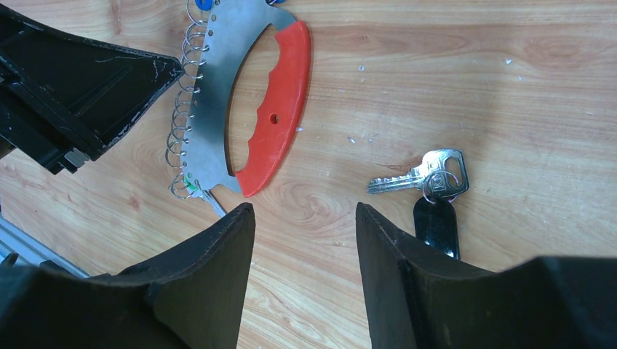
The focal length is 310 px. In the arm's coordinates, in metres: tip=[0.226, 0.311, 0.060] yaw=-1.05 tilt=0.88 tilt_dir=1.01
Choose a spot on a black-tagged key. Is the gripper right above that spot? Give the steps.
Black-tagged key: pixel (434, 216)
Spot straight below the gripper: (336, 193)
Gap right in the image ≈ 0.057 m
Gap up in the image ≈ -0.006 m
Image right, in the arm's axes = (cos(yaw), sin(yaw)) = (cos(-1.05), sin(-1.05)) = (0.498, -0.867)
Image up, in the arm's axes = (-sin(yaw), cos(yaw)) = (0.867, 0.498)
Move = gap right × image right + gap up × image up = 0.057 × (0.498, -0.867) + (-0.006) × (0.867, 0.498) = (0.023, -0.052) m
Goal = tip + move = (0.226, 0.311) + (0.023, -0.052) = (0.249, 0.259) m
Length of the move = √(0.023² + (-0.052)²) = 0.057 m
Lined up (within 0.02 m)? 0.057 ≥ 0.02, so no
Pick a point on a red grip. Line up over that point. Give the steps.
Red grip: pixel (279, 110)
Spot straight below the gripper: (336, 193)
Gap right in the image ≈ -0.034 m
Gap up in the image ≈ 0.051 m
Image right, in the arm's axes = (cos(yaw), sin(yaw)) = (cos(-1.05), sin(-1.05)) = (0.498, -0.867)
Image up, in the arm's axes = (-sin(yaw), cos(yaw)) = (0.867, 0.498)
Move = gap right × image right + gap up × image up = -0.034 × (0.498, -0.867) + 0.051 × (0.867, 0.498) = (0.027, 0.055) m
Goal = tip + move = (0.226, 0.311) + (0.027, 0.055) = (0.253, 0.366) m
Length of the move = √(0.027² + 0.055²) = 0.061 m
Lined up already (within 0.02 m)? 0.061 ≥ 0.02, so no
